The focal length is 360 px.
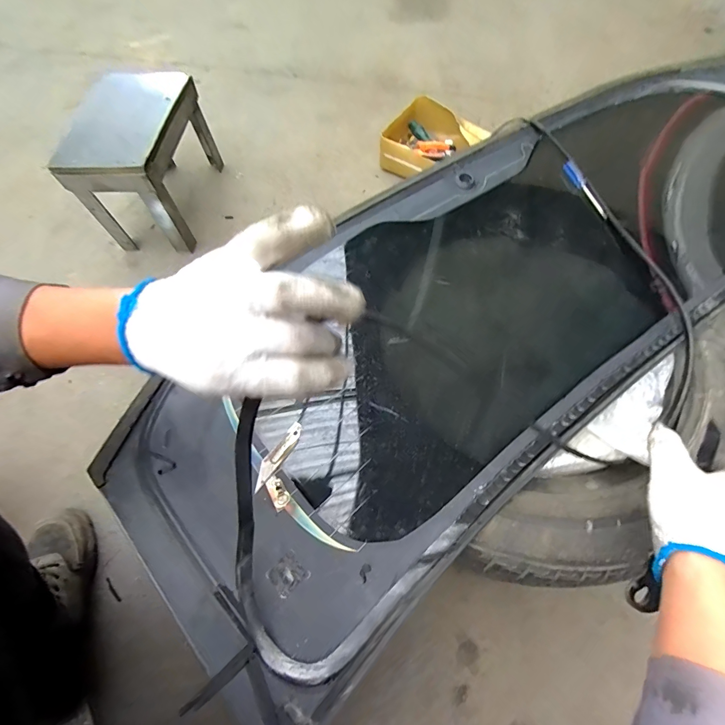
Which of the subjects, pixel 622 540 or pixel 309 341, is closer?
pixel 309 341

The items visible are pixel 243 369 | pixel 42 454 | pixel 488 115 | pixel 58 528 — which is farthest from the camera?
pixel 488 115

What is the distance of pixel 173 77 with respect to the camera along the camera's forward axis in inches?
30.86

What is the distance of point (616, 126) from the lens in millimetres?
652

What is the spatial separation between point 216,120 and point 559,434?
1.207 m

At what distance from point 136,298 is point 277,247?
11.1 centimetres

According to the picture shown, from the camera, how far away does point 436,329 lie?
19.40 inches

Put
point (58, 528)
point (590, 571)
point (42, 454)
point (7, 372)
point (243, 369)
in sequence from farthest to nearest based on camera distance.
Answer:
point (42, 454), point (58, 528), point (590, 571), point (7, 372), point (243, 369)

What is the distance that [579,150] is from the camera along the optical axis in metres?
0.636

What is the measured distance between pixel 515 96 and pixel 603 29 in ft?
1.394

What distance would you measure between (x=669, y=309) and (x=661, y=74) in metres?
0.522

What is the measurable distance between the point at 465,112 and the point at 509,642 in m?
1.352

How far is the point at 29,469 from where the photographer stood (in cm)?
63.3

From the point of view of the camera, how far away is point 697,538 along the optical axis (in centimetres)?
27.6

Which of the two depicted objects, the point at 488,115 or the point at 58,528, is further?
the point at 488,115

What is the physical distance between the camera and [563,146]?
63.9 cm

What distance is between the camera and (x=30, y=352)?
0.237 metres

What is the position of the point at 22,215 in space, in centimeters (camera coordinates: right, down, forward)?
(-78.3, -33.8, 84.0)

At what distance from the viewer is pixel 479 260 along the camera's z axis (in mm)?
549

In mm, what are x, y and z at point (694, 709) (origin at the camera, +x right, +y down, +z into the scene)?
(193, 202, 212)

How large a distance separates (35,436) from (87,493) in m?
0.169

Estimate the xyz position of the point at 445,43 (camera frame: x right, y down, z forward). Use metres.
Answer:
(0.297, -1.138, 1.297)

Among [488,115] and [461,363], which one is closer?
[461,363]
